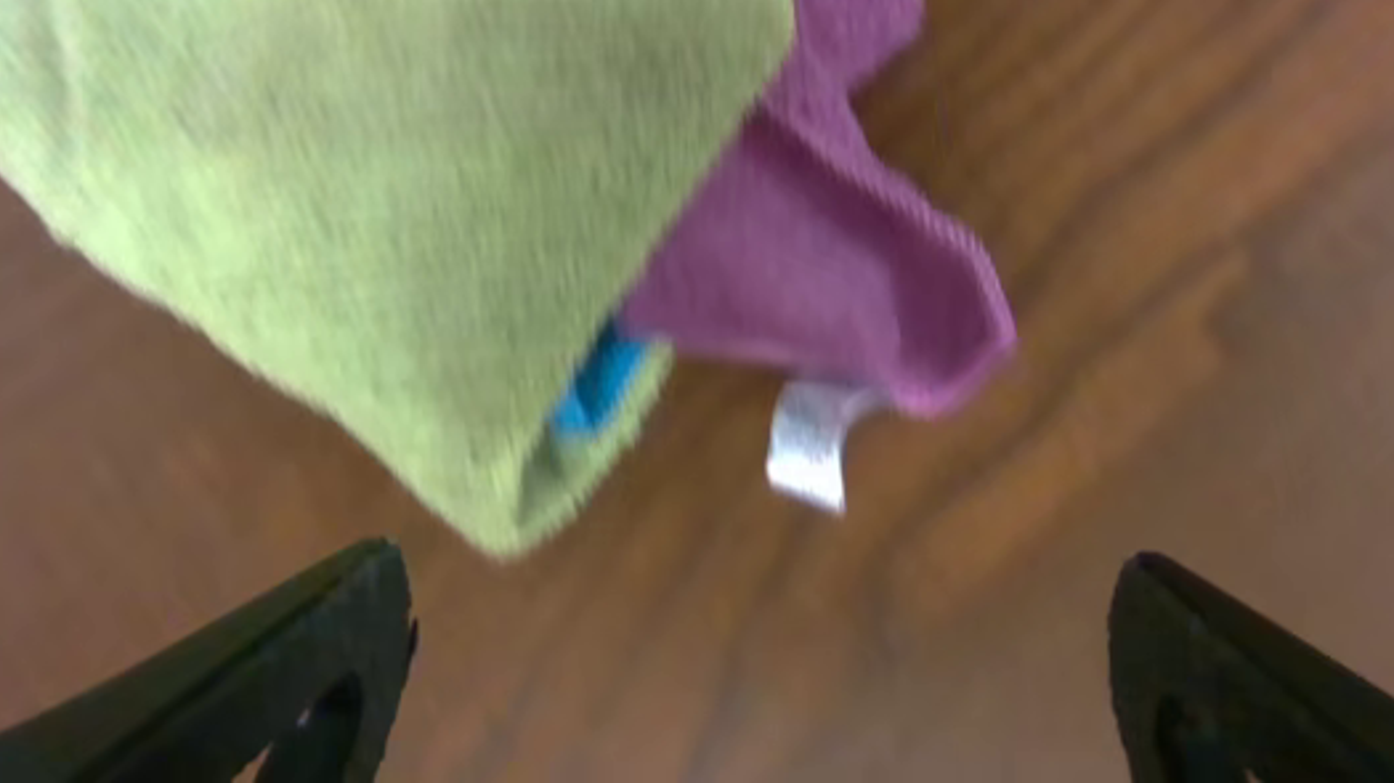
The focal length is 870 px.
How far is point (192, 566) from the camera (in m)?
0.22
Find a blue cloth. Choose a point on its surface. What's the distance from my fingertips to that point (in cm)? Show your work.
Where the fingertips would meet: at (752, 617), depth ≈ 9.5 cm
Blue cloth: at (598, 386), depth ≈ 19.0 cm
Ahead = object depth - fingertip depth = 19.0 - 9.5 = 9.5 cm
Right of the fingertips ≈ -3.4 cm
Down from the fingertips ≈ -1.6 cm
Distance = √(ahead² + right² + down²) = √(9.5² + (-3.4)² + (-1.6)²) = 10.2 cm
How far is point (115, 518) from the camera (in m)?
0.22
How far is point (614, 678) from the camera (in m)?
0.20
